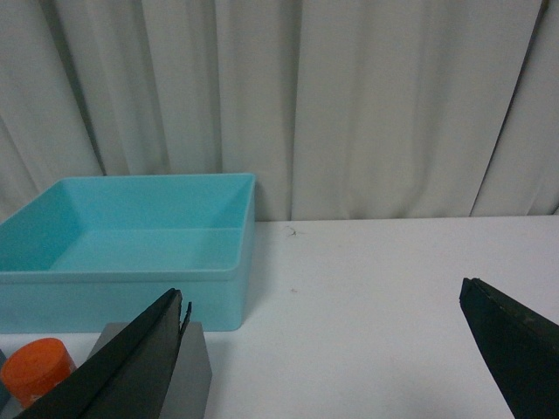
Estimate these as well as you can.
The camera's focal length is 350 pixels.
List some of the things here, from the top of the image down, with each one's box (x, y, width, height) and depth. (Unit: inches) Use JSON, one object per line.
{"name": "gray box", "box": [89, 322, 123, 97], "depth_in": 10.8}
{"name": "orange cylinder", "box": [0, 338, 76, 71], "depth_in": 11.1}

